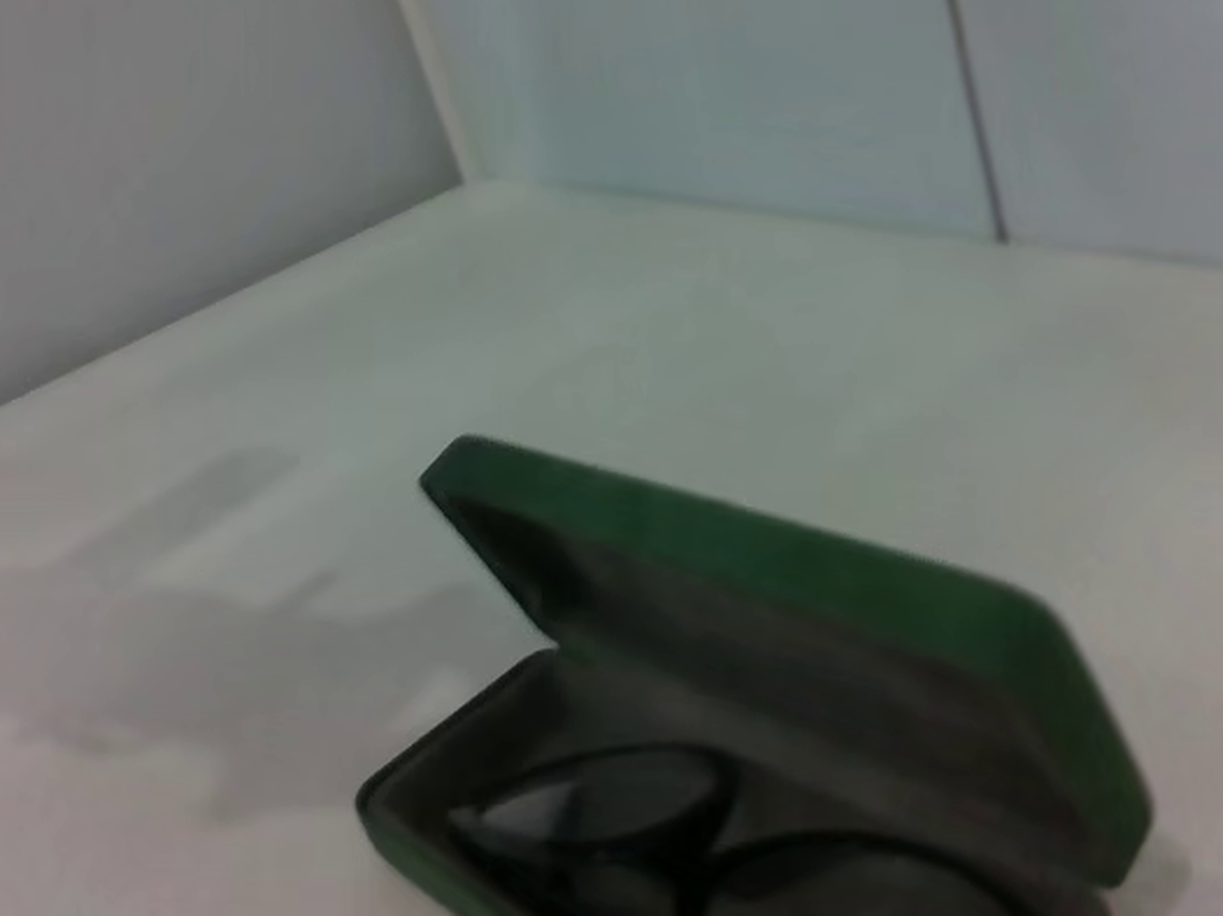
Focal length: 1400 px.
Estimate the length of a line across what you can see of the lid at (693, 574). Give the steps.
True span: about 15.9 cm
Edge pixels: (438, 459), (1138, 774)
Span in the image = sqrt((1138 - 438)^2 + (774 - 459)^2) = 768 px
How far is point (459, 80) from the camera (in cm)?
75.8
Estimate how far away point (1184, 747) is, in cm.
29.0
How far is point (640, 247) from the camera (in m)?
0.640
